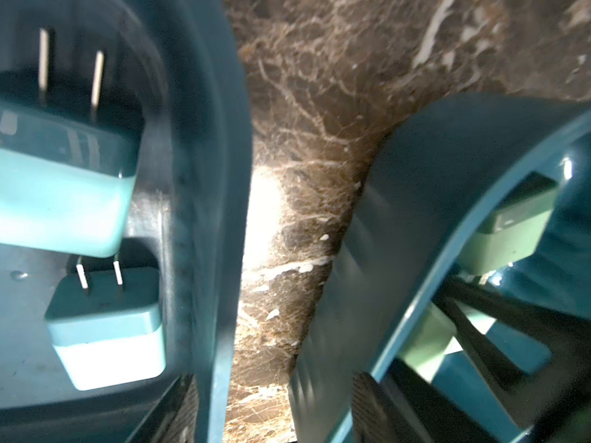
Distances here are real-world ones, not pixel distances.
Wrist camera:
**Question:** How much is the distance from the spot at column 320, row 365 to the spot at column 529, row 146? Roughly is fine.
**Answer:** From the spot at column 320, row 365 to the spot at column 529, row 146 it is 129 millimetres.

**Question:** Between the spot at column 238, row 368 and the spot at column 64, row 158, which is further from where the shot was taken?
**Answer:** Of the spot at column 64, row 158 and the spot at column 238, row 368, the more remote from the camera is the spot at column 238, row 368.

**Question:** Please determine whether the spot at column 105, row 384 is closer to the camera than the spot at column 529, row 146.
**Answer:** no

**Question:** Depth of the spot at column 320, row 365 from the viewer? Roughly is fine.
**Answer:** The range from the camera to the spot at column 320, row 365 is 157 millimetres.

